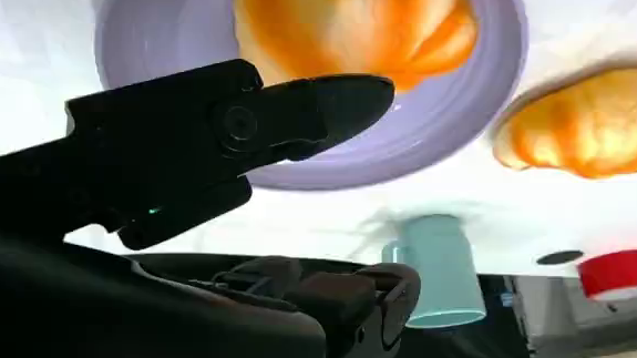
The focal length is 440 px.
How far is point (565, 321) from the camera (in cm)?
192.1
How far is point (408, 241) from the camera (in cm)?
42.9
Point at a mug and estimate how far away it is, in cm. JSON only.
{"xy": [431, 245], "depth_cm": 42.0}
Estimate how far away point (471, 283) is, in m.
0.42
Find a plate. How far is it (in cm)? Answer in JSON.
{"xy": [165, 18], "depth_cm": 18.6}
